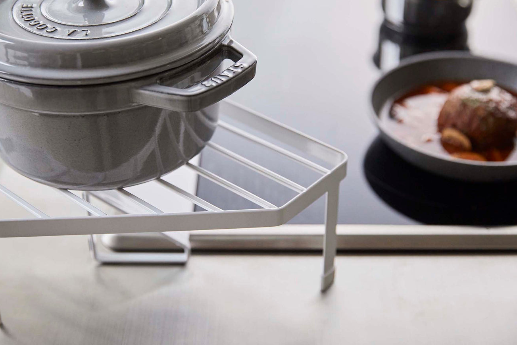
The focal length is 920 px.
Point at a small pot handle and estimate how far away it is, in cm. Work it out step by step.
Location: (206, 85)
Edges: (143, 103), (257, 61)
Span in pixels = √((257 − 143)² + (103 − 61)²) = 121 px
True span ≈ 8.4 cm
Depth = focal length × true span ÷ span in pixels = 920 × 8.4 ÷ 121 = 63.9 cm
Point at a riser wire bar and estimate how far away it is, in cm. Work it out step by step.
Location: (273, 147)
Edges: (218, 121), (327, 172)
Span in pixels = √((327 − 218)² + (172 − 121)²) = 120 px
True span ≈ 10.0 cm
Depth = focal length × true span ÷ span in pixels = 920 × 10.0 ÷ 120 = 76.7 cm
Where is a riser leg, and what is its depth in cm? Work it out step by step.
Location: (329, 238)
Edges: (326, 290), (337, 183)
Span in pixels = √((337 − 326)² + (290 − 183)²) = 108 px
True span ≈ 8.9 cm
Depth = focal length × true span ÷ span in pixels = 920 × 8.9 ÷ 108 = 75.8 cm
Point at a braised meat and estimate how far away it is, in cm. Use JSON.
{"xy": [481, 115], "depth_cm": 88.9}
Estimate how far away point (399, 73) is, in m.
1.009
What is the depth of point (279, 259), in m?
0.830
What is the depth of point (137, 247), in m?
0.845
